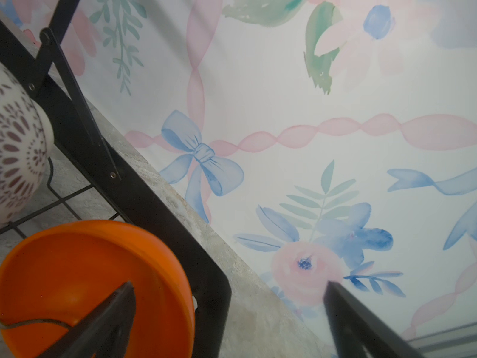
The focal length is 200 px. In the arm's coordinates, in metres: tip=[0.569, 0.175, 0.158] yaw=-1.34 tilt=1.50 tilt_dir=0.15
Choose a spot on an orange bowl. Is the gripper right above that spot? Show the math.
Orange bowl: at (66, 267)
Going straight down, the gripper lands at: (182, 318)
Error right in the picture ≈ -0.058 m
Error up in the picture ≈ 0.022 m
Picture right, in the arm's axes = (cos(yaw), sin(yaw)) = (cos(-1.34), sin(-1.34)) = (0.229, -0.973)
Picture up, in the arm's axes = (-sin(yaw), cos(yaw)) = (0.973, 0.229)
Move = error right * picture right + error up * picture up = -0.058 * (0.229, -0.973) + 0.022 * (0.973, 0.229) = (0.008, 0.061) m
New position = tip + move = (0.569, 0.175) + (0.008, 0.061) = (0.577, 0.236) m
Distance to move = sqrt(0.008^2 + 0.061^2) = 0.062 m
Lined up (within 0.02 m)? 0.062 >= 0.02, so no
